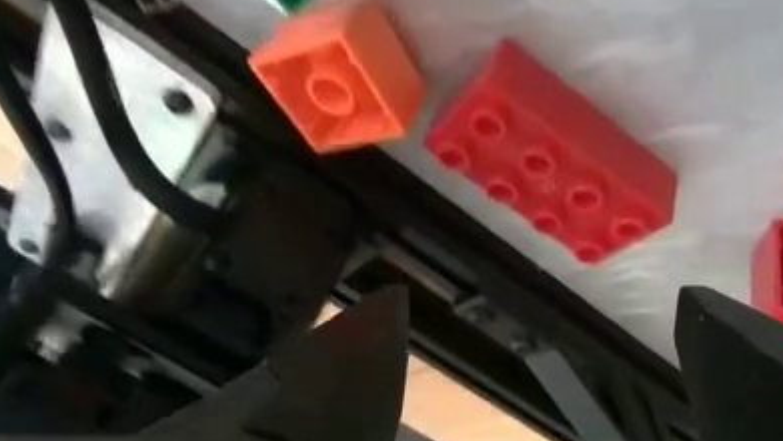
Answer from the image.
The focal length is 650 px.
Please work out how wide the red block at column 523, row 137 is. Roughly 1.4 in
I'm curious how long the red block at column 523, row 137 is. Roughly 2.5 in
